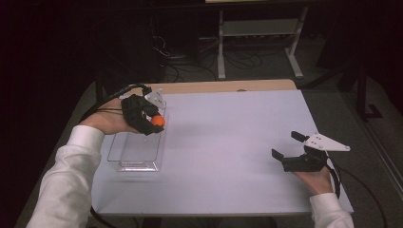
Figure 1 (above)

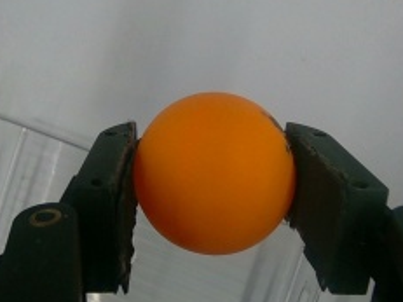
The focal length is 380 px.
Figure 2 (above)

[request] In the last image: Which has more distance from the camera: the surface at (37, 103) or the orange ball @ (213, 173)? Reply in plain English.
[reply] That would be the surface at (37, 103).
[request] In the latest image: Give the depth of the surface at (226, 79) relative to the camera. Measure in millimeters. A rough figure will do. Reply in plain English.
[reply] Roughly 298 millimetres.
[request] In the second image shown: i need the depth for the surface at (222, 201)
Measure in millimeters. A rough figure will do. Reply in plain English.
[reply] It's 77 millimetres away.
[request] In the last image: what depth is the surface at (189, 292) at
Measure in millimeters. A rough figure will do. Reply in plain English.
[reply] Close to 302 millimetres.
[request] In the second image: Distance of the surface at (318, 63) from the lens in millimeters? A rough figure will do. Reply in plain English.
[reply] It's roughly 285 millimetres from the lens.
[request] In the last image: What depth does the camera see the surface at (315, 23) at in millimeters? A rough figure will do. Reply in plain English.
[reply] Somewhere near 285 millimetres.
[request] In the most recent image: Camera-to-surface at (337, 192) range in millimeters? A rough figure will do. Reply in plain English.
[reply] I'd estimate 69 millimetres.
